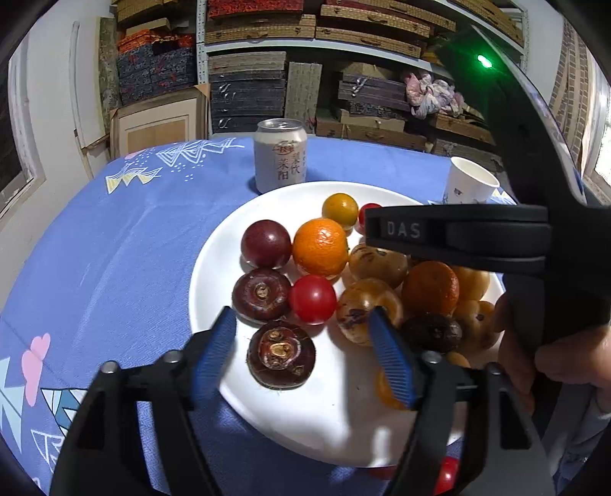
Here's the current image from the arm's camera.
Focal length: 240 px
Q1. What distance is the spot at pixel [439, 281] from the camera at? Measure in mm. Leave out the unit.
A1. 142

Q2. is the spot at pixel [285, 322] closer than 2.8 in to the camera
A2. no

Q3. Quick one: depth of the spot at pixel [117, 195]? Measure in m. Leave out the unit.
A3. 0.281

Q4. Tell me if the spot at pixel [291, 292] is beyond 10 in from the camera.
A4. no

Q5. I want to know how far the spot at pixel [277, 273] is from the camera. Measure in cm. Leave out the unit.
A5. 16.3

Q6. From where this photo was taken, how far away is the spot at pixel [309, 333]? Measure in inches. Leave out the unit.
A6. 6.1

